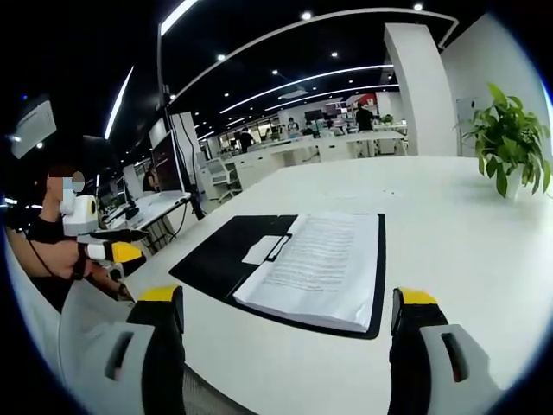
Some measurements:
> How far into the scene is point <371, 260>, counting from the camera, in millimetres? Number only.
277
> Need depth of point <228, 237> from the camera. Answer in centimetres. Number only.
51.1
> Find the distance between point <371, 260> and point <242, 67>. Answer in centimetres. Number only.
451.8
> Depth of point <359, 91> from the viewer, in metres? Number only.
5.285
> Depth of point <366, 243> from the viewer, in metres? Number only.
0.323
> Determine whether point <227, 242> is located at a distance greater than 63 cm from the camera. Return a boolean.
False
